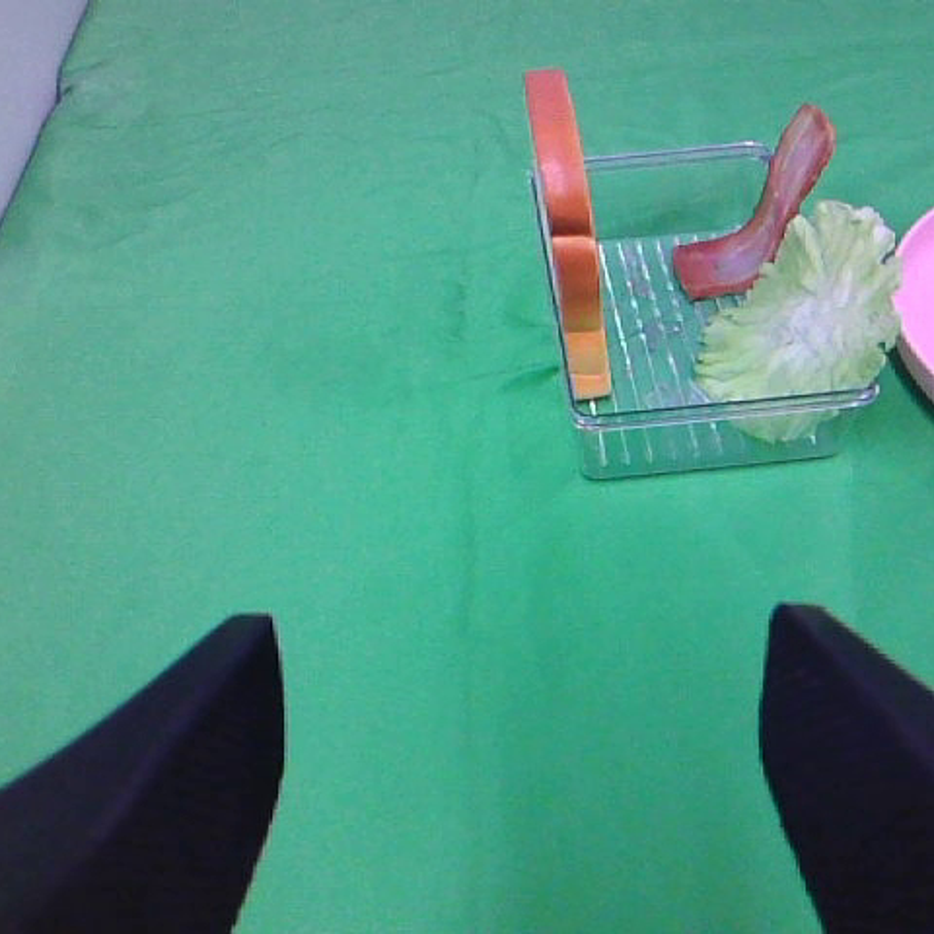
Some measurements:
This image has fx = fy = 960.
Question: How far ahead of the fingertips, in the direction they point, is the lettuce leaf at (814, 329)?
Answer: 13.1 in or so.

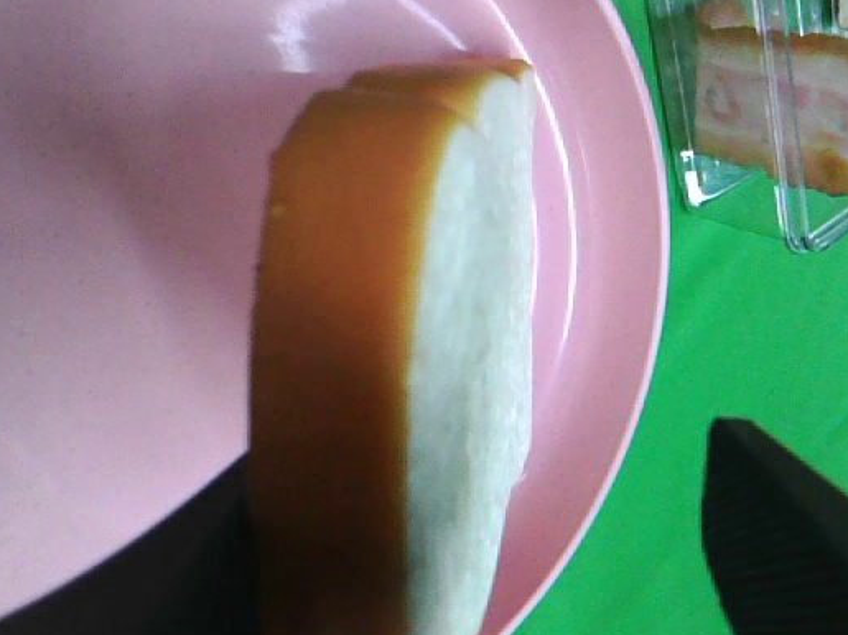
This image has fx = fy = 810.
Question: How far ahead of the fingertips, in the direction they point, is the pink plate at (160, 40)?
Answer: 2.5 in or so.

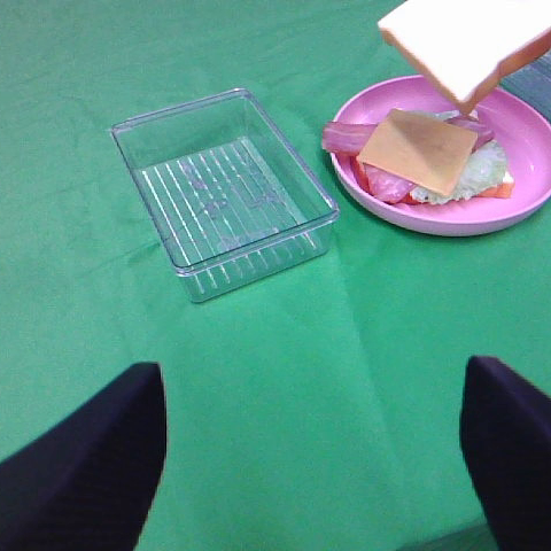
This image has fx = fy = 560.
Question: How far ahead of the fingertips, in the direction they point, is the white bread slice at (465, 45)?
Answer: 11.9 in or so.

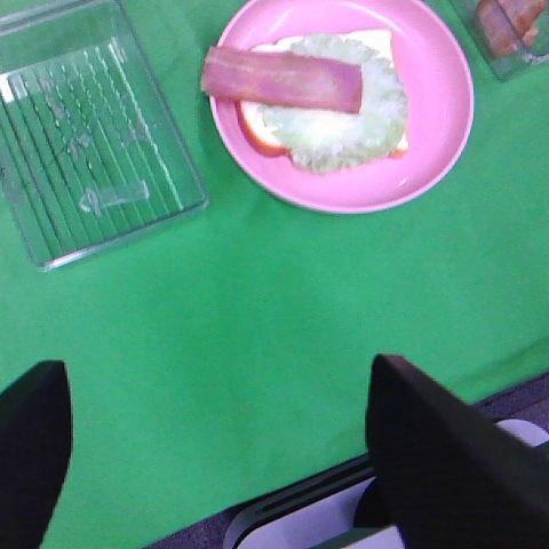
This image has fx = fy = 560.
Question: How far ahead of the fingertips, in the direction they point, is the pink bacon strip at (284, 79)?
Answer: 14.0 in or so.

